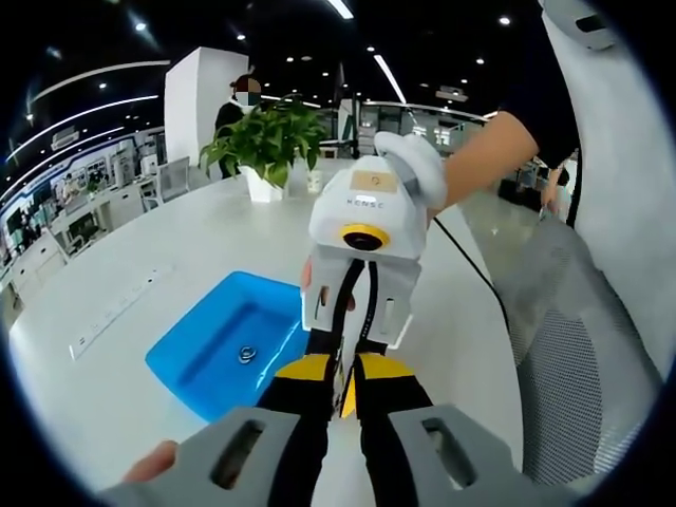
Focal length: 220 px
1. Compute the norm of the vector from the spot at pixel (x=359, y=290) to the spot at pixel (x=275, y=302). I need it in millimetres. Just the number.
121
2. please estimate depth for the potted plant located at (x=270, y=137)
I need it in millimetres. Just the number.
490
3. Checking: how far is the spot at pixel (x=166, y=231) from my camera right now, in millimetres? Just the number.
493
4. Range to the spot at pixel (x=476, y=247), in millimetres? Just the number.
435
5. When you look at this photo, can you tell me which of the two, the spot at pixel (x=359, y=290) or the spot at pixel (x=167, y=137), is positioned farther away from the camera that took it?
spot at pixel (x=167, y=137)
